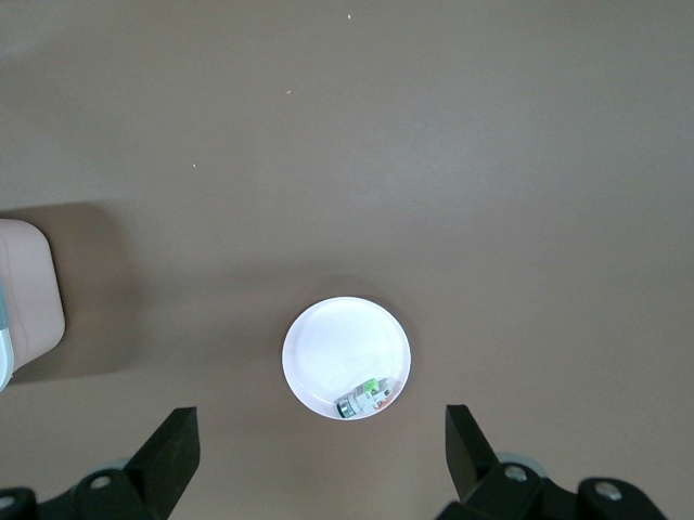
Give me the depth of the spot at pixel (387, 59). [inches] 22.3 in
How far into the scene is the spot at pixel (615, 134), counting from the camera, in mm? 572 mm
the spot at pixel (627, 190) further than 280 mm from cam Yes
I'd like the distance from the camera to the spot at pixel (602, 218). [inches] 23.1 in
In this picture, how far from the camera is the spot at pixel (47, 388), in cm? 63.7 cm
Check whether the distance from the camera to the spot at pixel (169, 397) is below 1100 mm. Yes
